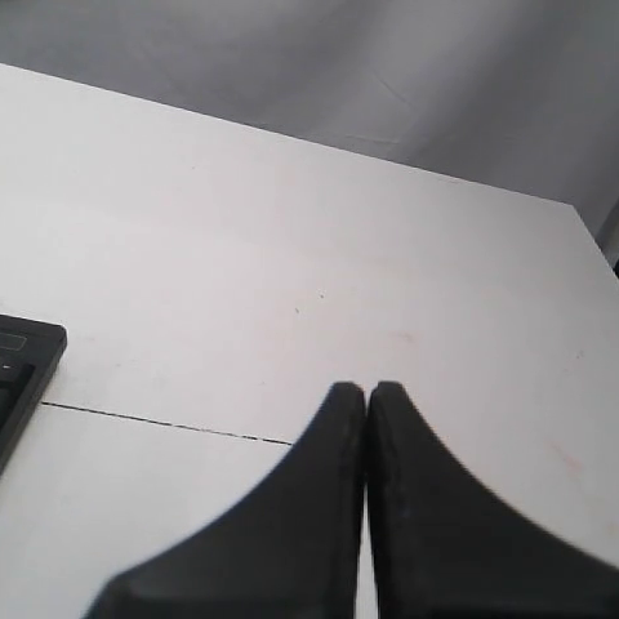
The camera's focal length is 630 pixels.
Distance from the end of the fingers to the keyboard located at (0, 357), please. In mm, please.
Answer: 245
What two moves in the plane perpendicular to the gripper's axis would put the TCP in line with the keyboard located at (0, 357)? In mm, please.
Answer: left by 165 and down by 63
